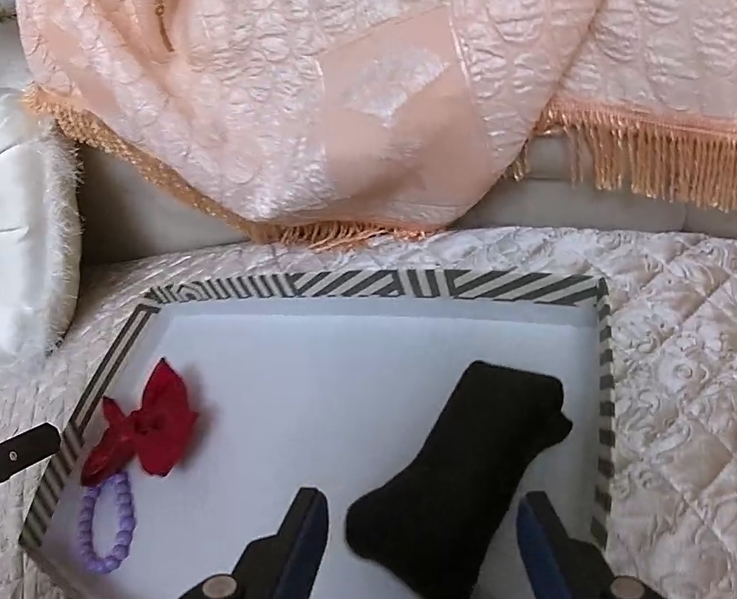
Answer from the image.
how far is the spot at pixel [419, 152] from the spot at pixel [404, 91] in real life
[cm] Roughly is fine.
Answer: My estimate is 4 centimetres.
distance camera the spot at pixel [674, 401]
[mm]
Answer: Somewhere near 175 millimetres.
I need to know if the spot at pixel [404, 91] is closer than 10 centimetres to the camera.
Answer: No.
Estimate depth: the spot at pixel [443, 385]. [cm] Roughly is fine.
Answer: About 22 centimetres.
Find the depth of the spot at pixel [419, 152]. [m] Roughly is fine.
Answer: Its depth is about 0.25 metres.
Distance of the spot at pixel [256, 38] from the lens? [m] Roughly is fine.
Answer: The depth is 0.29 metres.
